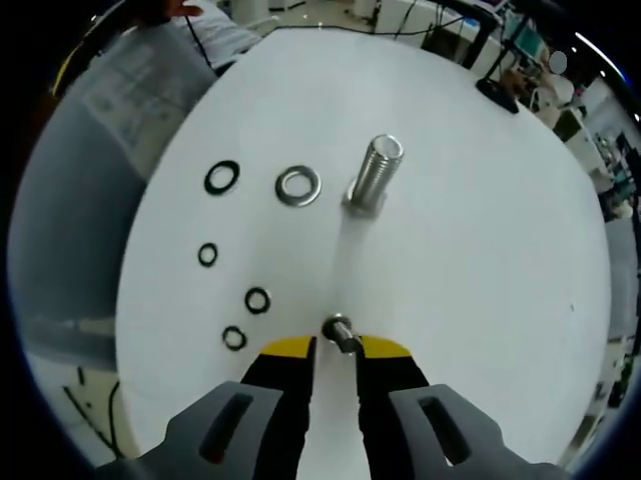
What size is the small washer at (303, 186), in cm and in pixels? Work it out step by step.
Actual span ≈ 3.5 cm
Opposite edges: (275, 186), (321, 186)
Span in the image = 321 - 275 = 46 px
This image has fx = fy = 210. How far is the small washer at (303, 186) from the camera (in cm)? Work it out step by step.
Depth = focal length * actual span / span in the image = 210 * 3.5 / 46 = 16.0 cm
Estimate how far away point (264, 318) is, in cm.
13.3
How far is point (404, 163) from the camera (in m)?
0.17
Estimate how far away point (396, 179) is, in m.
0.16
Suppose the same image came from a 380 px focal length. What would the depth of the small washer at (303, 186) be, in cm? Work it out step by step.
Depth = focal length * actual span / span in the image = 380 * 3.5 / 46 = 28.9 cm
